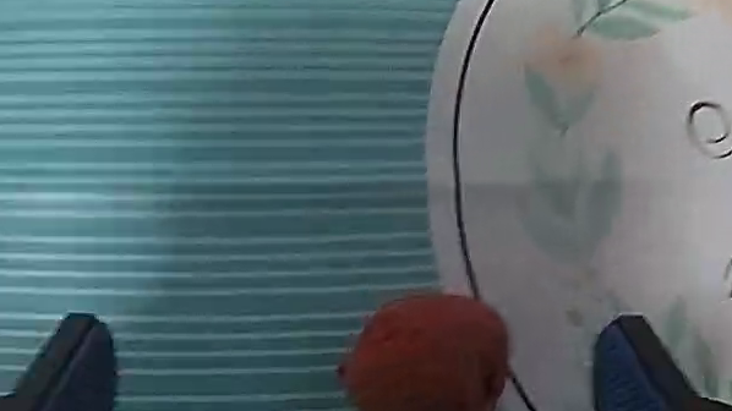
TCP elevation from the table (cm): 2.4
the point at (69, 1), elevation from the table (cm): 0.0
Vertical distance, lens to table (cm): 15.7
